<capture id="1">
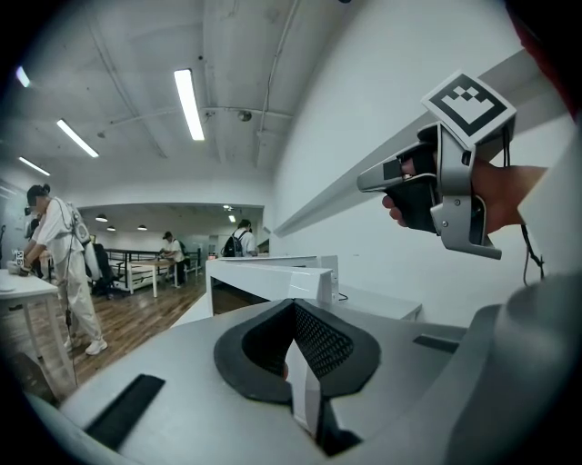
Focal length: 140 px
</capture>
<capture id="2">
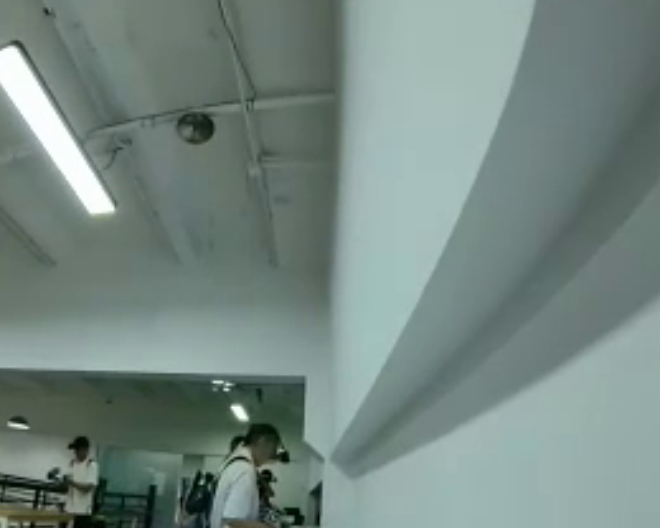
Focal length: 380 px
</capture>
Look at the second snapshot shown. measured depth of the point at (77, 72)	6 feet.
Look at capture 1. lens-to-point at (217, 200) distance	9 feet.
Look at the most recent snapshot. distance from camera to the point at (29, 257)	11 feet.
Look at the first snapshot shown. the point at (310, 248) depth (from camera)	5 feet.
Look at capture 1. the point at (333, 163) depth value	3 feet.
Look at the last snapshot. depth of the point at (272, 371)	9 feet.
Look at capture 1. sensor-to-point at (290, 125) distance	6 feet.
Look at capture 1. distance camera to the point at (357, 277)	3 feet.
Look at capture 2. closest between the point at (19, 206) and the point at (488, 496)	The point at (488, 496).
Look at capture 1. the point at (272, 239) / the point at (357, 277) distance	8 feet.
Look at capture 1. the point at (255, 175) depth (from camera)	10 feet.
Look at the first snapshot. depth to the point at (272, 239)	10 feet.
